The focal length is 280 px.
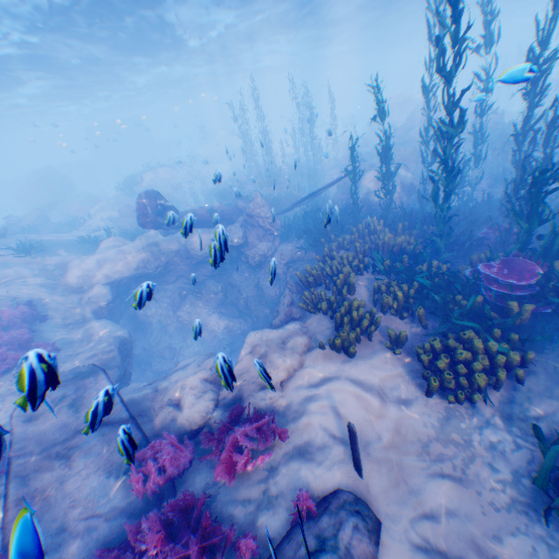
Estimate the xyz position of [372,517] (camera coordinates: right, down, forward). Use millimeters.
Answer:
(1314, 3363, 3949)

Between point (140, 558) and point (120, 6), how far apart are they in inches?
966

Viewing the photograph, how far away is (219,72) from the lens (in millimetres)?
38219

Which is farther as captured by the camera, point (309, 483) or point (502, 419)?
point (502, 419)

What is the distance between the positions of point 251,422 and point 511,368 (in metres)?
4.98

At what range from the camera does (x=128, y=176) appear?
30375 millimetres

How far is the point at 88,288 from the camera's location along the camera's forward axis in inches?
541

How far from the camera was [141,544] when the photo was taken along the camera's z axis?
3.81 m

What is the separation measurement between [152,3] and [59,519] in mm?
24210

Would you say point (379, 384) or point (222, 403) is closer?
point (379, 384)

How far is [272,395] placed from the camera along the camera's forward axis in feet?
19.5

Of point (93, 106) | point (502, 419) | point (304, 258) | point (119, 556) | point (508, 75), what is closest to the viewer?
point (119, 556)

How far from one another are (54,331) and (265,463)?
11.6 metres

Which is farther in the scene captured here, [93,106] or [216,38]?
[93,106]

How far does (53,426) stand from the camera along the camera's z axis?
18.7ft

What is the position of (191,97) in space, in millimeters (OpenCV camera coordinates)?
(-17067, -35408, 54344)

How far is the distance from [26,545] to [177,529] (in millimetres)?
2698

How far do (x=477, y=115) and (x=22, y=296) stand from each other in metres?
20.2

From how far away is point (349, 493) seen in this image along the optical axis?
13.8 feet

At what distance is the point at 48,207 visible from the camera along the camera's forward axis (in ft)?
99.0

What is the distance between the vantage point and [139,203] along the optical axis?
1252cm

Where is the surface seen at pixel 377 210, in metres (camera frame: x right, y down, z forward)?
(4.91, -3.47, 13.97)

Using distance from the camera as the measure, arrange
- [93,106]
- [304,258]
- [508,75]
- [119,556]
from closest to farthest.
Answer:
[119,556]
[508,75]
[304,258]
[93,106]
